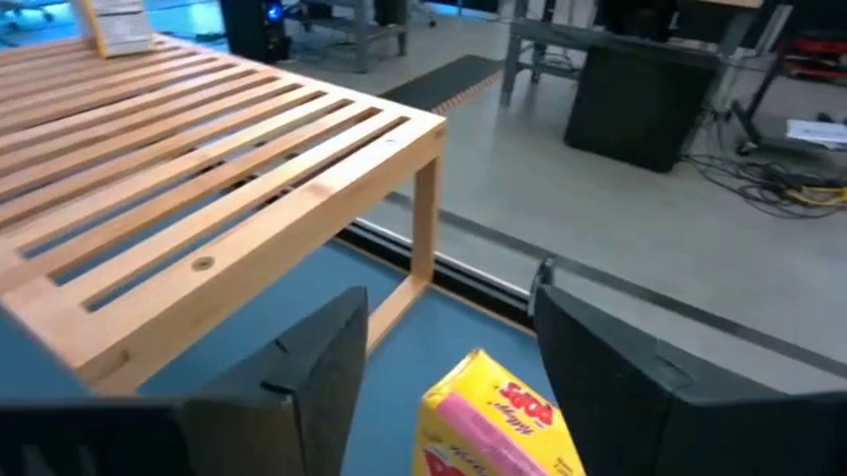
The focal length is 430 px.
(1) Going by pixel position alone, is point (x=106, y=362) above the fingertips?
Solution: No.
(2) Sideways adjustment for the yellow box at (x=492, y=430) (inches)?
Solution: It comes to 0.9 in right.
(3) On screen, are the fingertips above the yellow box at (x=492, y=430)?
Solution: Yes.
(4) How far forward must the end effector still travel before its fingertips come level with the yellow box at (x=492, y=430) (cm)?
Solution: 4.7 cm or so.
